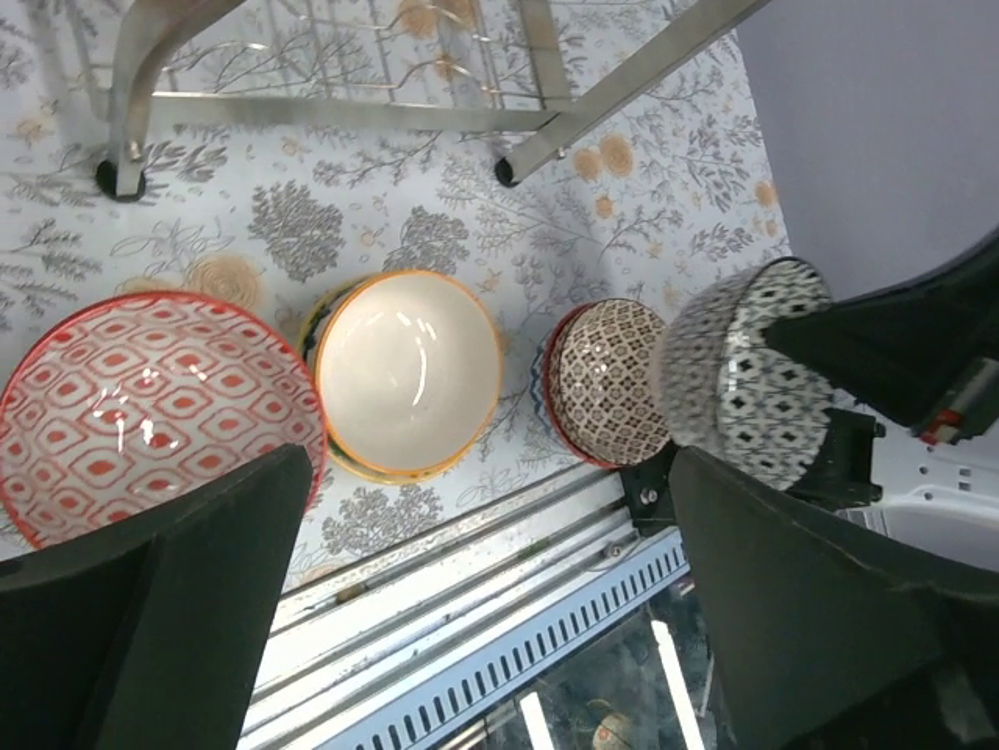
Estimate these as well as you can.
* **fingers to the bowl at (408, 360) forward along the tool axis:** 163 mm.
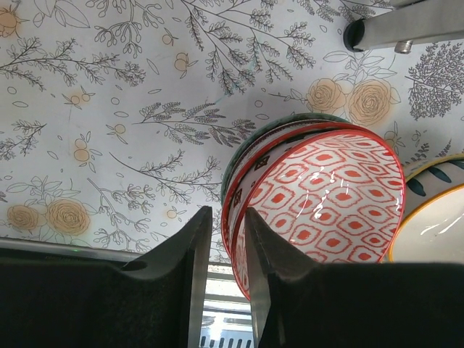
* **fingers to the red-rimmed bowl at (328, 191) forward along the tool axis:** 40 mm.
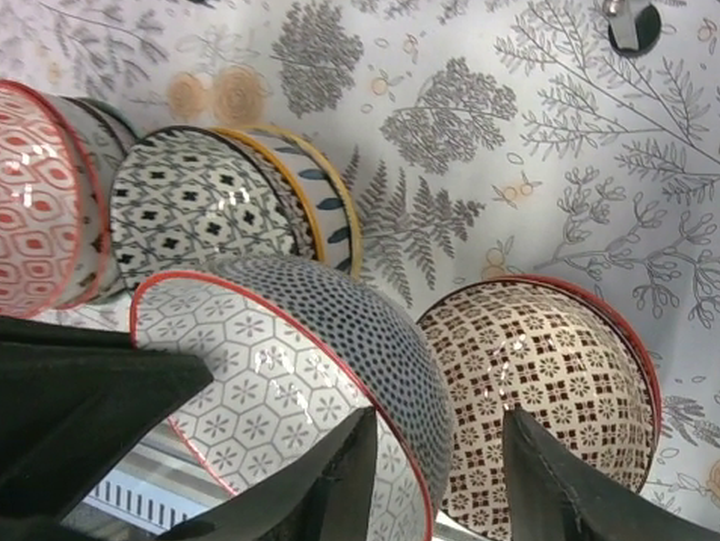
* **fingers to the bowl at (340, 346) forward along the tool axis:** 11 mm.
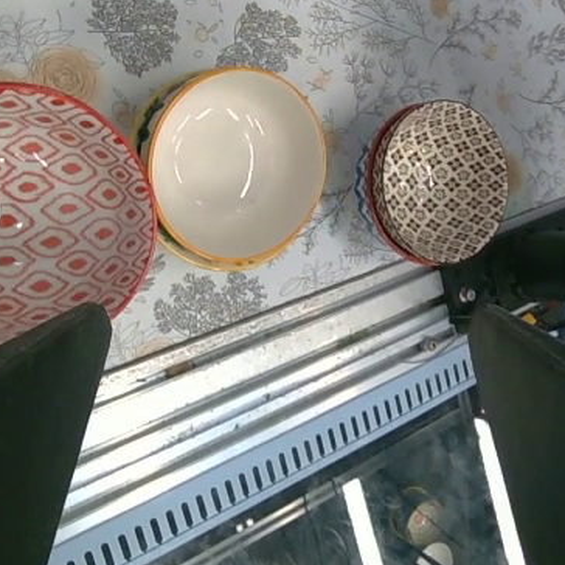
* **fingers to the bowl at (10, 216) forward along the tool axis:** 122 mm.
